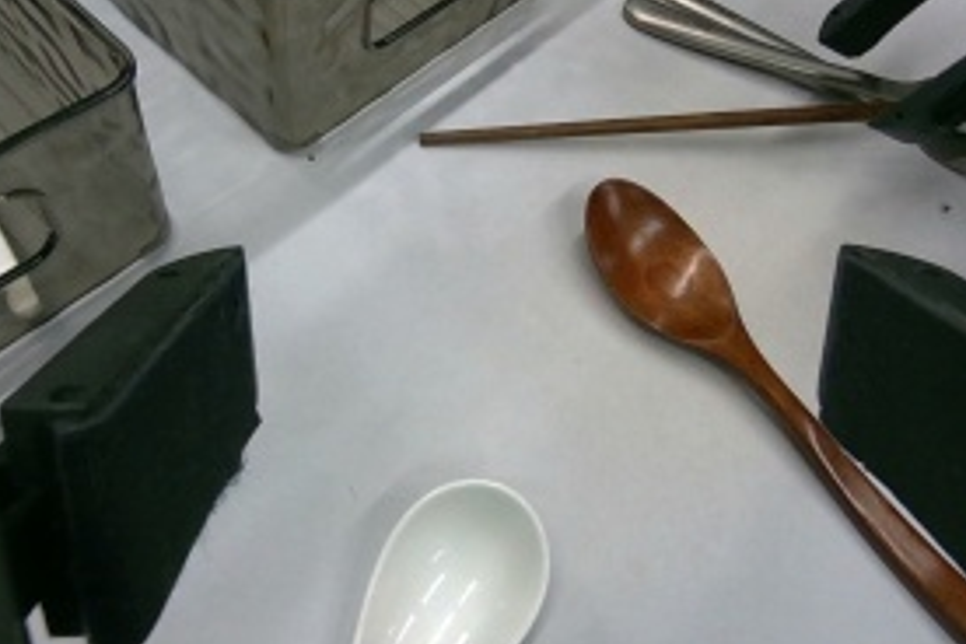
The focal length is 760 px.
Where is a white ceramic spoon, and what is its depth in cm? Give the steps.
Location: (456, 593)
Opposite edges: (376, 567), (547, 567)
Size in pixels = 547 − 376 = 171 px
Real size ≈ 4.4 cm
Depth = focal length × real size / size in pixels = 760 × 4.4 / 171 = 19.6 cm
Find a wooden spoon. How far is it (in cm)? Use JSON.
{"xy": [656, 264], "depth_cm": 25.1}
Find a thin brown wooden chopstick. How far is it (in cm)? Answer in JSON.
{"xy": [831, 113], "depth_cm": 30.8}
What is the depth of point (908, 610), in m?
0.225
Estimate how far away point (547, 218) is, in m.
0.276
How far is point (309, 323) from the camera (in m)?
0.240
